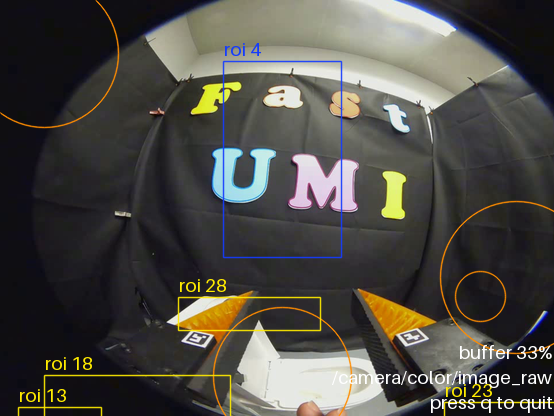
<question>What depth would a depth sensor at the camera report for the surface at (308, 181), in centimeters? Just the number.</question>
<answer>93.6</answer>
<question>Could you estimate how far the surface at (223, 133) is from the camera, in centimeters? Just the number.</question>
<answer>94.0</answer>
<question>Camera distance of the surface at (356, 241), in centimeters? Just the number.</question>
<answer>90.5</answer>
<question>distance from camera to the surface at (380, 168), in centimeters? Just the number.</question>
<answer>97.1</answer>
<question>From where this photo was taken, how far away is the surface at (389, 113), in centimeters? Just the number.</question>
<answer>99.6</answer>
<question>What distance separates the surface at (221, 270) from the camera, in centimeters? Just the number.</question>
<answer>86.7</answer>
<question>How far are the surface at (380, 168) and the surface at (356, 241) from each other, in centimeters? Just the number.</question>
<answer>51.6</answer>
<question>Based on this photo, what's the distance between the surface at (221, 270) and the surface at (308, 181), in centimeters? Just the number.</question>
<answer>67.5</answer>
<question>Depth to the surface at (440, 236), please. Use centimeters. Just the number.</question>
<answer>85.3</answer>
